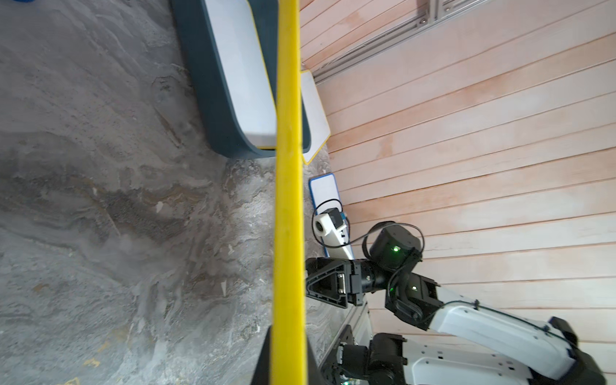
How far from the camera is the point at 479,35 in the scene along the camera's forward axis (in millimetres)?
711

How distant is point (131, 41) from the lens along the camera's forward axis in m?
0.267

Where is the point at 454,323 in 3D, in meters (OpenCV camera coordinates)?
(0.238, 0.201, 0.426)

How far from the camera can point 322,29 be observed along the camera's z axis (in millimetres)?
695

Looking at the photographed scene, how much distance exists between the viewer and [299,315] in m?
0.057

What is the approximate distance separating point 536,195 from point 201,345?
2.734 ft

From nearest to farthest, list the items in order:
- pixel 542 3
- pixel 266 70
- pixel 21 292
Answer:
pixel 21 292 < pixel 266 70 < pixel 542 3

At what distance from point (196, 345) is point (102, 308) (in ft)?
0.363

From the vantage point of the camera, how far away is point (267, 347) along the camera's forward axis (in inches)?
3.00

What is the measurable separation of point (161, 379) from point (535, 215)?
0.870m

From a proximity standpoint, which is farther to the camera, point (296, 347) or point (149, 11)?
point (149, 11)

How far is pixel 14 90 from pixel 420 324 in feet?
1.863

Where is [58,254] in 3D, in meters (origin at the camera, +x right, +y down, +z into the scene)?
(-0.197, 0.046, 0.176)

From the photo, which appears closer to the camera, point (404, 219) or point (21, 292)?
point (21, 292)

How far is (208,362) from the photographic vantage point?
0.276 metres

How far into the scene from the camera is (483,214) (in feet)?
2.419

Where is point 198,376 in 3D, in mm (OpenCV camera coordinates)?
(-122, 191, 261)

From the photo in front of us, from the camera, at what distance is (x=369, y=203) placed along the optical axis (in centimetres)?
86.4

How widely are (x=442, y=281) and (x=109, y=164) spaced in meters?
0.871

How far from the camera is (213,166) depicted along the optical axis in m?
0.342

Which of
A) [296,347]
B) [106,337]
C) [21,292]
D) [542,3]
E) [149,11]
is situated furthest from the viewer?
[542,3]

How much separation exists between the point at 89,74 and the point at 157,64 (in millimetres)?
86

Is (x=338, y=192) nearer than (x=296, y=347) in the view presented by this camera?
No
